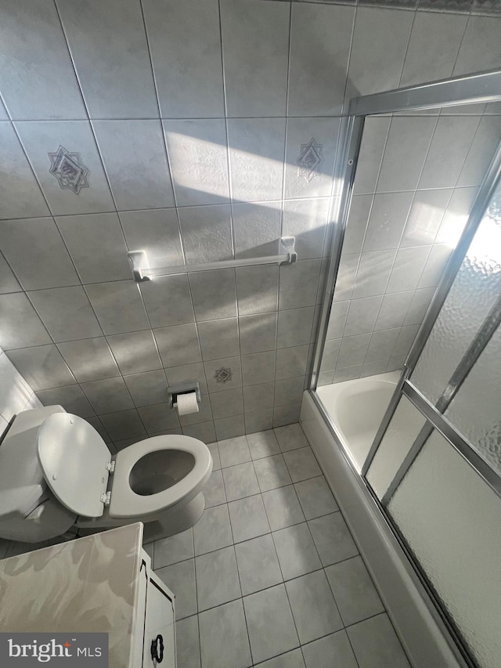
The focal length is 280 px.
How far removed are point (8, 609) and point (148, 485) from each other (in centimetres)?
81

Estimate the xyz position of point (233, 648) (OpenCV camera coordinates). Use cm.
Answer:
(-7, 124, 109)

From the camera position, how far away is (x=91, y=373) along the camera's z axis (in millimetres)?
1246

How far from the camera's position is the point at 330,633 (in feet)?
3.64

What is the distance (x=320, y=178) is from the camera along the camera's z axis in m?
0.99

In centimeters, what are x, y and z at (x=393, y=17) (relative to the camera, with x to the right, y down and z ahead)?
(40, -89, 78)

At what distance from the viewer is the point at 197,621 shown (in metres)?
1.15

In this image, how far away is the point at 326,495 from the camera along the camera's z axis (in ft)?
5.01

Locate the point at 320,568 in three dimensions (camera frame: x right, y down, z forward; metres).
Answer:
(0.32, 1.08, 1.28)

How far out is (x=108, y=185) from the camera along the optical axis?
0.86m

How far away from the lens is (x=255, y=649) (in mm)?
1080

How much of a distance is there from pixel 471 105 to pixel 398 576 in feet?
5.87

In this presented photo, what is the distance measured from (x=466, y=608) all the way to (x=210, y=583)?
97cm

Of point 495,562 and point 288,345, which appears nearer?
point 495,562

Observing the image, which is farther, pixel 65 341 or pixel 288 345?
pixel 288 345

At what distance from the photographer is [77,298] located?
104 cm

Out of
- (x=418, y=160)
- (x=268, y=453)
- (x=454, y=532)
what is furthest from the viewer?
(x=268, y=453)

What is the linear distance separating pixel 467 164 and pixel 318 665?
6.78 ft

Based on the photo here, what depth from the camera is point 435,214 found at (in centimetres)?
128

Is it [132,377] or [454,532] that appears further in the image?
[132,377]

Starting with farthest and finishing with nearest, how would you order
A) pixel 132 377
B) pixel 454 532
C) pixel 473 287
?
1. pixel 132 377
2. pixel 454 532
3. pixel 473 287

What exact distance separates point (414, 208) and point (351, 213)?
321 millimetres

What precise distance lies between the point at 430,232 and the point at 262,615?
1.87 meters
